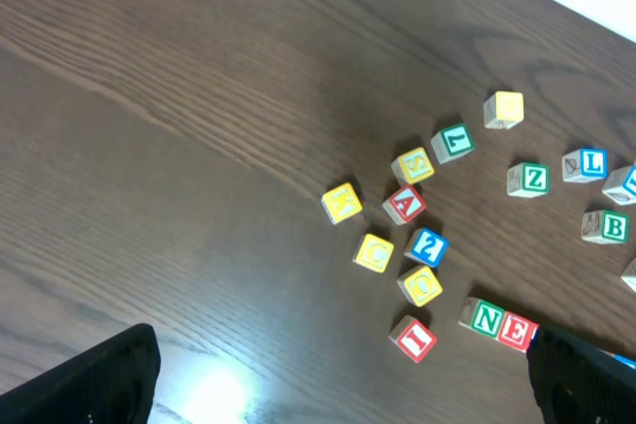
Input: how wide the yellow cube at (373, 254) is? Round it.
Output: Roughly 3 cm
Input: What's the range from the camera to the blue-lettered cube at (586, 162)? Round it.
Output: Roughly 41 cm
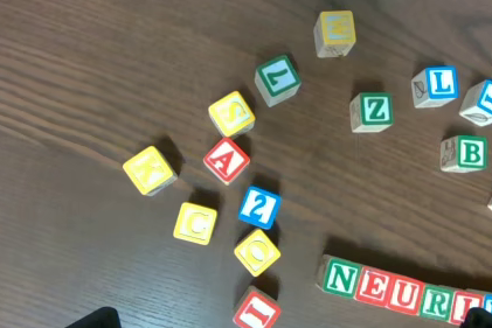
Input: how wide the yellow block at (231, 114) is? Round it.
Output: Roughly 3 cm
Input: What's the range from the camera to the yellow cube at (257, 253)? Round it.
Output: Roughly 32 cm
